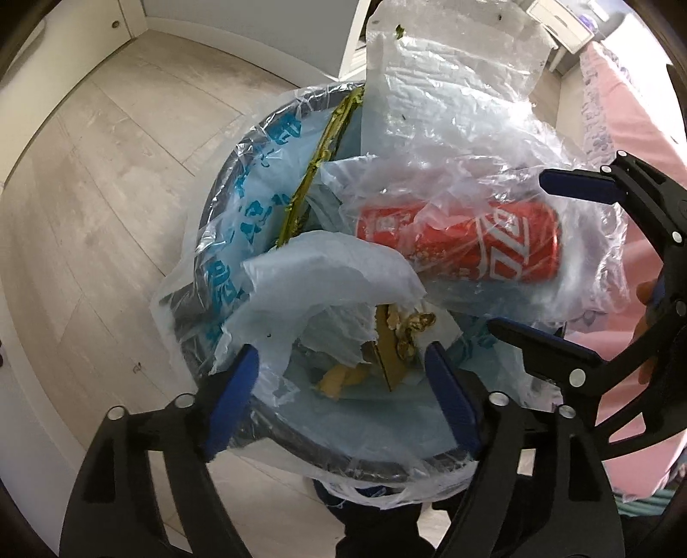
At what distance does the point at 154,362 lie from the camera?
34.7 cm

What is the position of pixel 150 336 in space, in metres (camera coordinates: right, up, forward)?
(-0.319, -0.095, 0.352)

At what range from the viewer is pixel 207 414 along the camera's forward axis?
6.2cm

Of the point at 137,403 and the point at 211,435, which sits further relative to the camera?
the point at 137,403

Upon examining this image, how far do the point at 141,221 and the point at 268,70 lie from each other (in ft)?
1.50

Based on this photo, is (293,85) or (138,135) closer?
(138,135)

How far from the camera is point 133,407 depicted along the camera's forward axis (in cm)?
32.2

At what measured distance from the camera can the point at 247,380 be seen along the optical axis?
3.50 inches

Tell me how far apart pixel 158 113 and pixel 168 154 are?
152 mm

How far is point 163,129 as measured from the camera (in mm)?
402

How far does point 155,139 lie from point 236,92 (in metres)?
0.20

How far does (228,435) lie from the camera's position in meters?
0.07

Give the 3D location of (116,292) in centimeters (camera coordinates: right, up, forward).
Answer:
(-40.2, -2.2, 34.7)

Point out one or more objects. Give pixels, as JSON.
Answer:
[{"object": "crumpled clear plastic bag", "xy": [451, 142]}, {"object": "pale blue printed plastic bag", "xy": [240, 201]}, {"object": "green-and-gold strip", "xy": [318, 163]}, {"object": "pink patterned fabric", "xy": [627, 128]}, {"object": "round dark-rimmed trash bin", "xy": [240, 433]}]

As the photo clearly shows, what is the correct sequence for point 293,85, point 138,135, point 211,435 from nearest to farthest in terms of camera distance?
point 211,435
point 138,135
point 293,85

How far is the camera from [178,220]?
389mm

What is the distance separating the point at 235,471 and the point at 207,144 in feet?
1.97

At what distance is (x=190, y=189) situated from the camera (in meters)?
0.40
